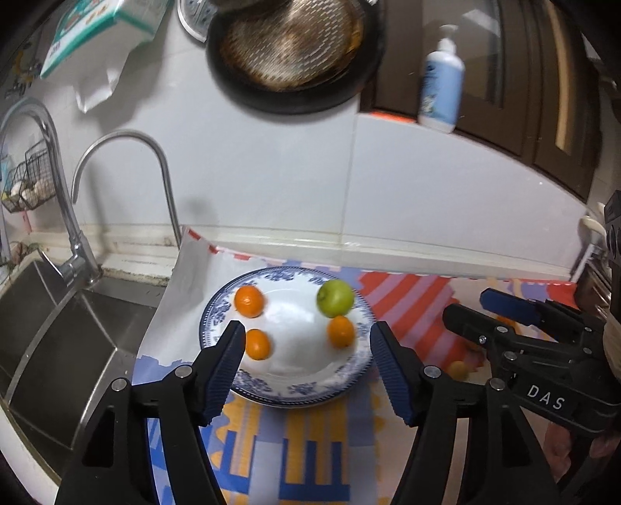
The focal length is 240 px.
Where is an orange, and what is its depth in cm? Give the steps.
Pixel: (248, 300)
Endpoints: (249, 285), (249, 317)
Size in pixels = 317 - 285 = 32 px
True size: about 3.9 cm
Depth = focal length * true size / size in pixels = 240 * 3.9 / 32 = 29.2 cm
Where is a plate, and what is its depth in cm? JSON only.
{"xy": [305, 372], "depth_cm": 23.7}
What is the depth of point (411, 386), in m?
0.068
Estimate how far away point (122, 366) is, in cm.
23.2
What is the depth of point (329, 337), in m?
0.263
